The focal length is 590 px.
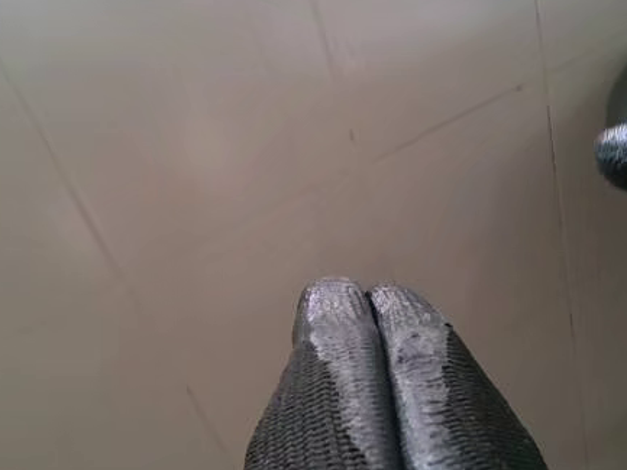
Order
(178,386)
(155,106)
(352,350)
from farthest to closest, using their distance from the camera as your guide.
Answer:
(178,386)
(155,106)
(352,350)

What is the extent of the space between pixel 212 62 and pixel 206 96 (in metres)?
0.021

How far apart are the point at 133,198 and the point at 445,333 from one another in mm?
339

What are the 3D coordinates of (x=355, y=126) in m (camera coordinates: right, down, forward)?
(0.031, -0.079, 0.433)

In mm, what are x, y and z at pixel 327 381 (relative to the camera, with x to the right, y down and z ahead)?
(2, 16, 66)

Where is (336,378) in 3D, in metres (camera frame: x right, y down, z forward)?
(0.003, 0.016, 0.066)

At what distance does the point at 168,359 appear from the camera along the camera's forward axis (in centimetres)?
43.3

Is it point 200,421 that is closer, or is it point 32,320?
point 32,320

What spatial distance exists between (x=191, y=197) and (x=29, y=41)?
0.132m

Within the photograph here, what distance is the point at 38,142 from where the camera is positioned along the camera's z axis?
34.8cm

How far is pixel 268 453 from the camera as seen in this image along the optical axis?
6.2cm

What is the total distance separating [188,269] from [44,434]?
0.153 metres

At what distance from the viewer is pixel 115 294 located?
1.312 feet

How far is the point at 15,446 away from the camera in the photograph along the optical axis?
40.4cm

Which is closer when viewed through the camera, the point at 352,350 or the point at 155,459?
the point at 352,350

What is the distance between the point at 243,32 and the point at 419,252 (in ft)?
0.753

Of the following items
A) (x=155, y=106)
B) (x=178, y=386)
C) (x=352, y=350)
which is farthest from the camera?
(x=178, y=386)

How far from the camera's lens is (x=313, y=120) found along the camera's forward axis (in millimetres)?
418

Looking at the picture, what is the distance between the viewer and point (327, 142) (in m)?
0.428

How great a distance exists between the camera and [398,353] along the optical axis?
0.070 m

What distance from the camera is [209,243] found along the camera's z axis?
41.6 centimetres

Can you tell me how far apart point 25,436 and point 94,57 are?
0.259 m
